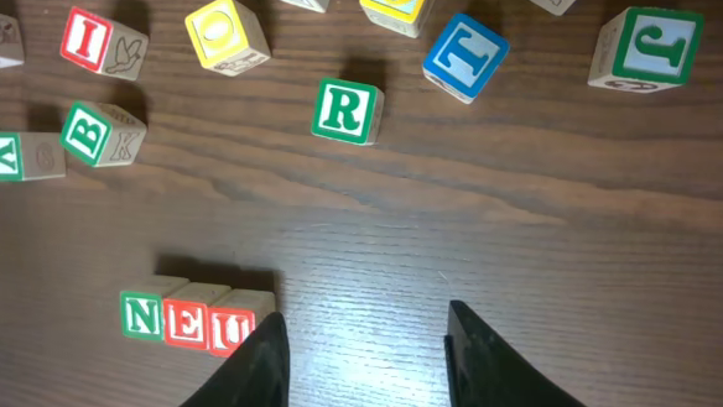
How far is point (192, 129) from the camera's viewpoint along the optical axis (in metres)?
0.252

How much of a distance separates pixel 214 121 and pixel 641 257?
0.836ft

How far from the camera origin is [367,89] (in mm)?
198

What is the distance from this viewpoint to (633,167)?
0.207 metres

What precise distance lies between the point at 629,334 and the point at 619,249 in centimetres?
4.8

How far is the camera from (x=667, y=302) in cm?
21.3

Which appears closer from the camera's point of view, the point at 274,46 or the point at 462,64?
the point at 462,64

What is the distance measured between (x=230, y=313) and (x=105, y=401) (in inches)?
6.27

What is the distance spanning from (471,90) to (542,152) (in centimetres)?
5.8

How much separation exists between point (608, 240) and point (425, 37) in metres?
0.147

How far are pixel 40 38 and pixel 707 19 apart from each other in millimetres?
391

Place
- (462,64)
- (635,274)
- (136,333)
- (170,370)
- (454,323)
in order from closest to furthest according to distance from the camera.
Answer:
1. (454,323)
2. (462,64)
3. (635,274)
4. (136,333)
5. (170,370)

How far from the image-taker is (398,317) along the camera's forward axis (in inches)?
9.60

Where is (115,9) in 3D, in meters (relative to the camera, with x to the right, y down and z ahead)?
(-0.158, -0.125, 0.251)

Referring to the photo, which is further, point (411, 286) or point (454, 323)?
point (411, 286)

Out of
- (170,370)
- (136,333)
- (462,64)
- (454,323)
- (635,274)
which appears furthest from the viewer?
(170,370)

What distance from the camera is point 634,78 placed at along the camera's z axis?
175 millimetres

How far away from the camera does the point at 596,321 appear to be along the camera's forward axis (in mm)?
222

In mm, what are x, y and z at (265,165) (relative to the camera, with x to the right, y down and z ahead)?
(-59, -24, 246)

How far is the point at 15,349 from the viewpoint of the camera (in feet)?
1.013

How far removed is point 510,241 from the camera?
224 millimetres

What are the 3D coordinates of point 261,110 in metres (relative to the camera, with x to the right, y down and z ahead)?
(-0.060, -0.056, 0.241)

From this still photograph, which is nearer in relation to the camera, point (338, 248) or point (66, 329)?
point (338, 248)
